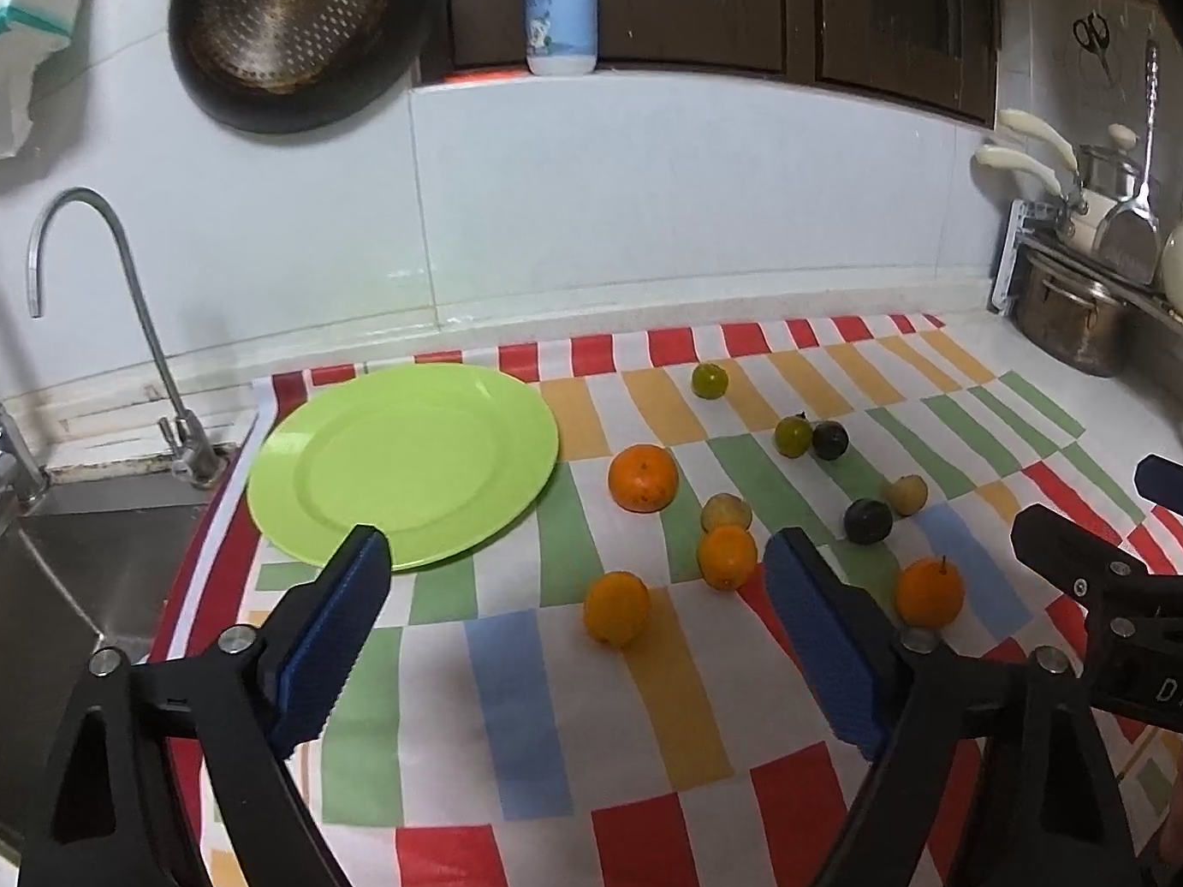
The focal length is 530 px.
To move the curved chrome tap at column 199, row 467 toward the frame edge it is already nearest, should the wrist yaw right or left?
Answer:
right
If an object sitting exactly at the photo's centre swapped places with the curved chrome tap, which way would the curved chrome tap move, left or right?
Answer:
right
